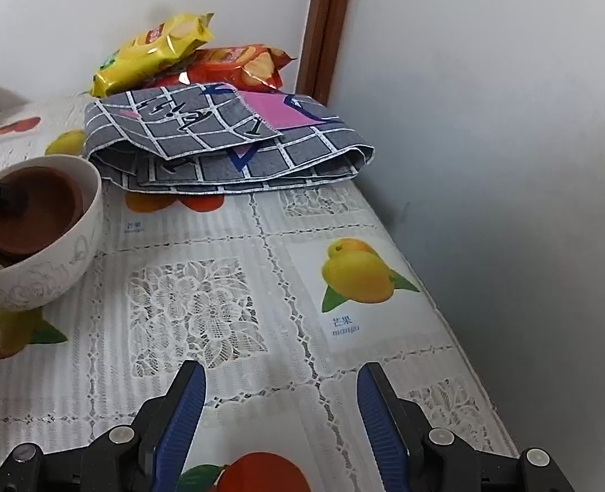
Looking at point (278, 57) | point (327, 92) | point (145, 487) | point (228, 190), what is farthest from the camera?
point (327, 92)

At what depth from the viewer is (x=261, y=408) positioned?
0.16 m

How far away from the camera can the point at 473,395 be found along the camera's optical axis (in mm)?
185

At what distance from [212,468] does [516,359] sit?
0.30m

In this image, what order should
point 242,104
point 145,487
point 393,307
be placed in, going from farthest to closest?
point 242,104, point 393,307, point 145,487

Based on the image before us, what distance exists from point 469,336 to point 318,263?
0.752 feet

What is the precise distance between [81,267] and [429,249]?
0.38 metres

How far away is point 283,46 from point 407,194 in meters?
0.37

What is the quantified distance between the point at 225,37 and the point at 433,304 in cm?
54.3

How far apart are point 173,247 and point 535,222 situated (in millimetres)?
305

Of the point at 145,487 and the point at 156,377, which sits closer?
the point at 145,487

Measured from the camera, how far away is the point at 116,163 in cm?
24.5

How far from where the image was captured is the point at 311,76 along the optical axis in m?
0.59

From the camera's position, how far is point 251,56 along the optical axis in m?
0.41

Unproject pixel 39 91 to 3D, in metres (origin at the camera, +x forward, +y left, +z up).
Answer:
(0.426, 0.444, 0.286)

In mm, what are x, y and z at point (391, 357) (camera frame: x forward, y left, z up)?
(190, -53, -64)

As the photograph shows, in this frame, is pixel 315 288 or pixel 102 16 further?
pixel 102 16

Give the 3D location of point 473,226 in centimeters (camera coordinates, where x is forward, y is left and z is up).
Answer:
(33.9, -18.4, 2.4)

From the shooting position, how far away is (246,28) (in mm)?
519

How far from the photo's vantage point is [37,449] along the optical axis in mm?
54

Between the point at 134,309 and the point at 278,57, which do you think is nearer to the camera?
the point at 134,309

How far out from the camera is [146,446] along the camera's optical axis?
0.06 meters

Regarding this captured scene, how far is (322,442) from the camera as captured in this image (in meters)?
0.15
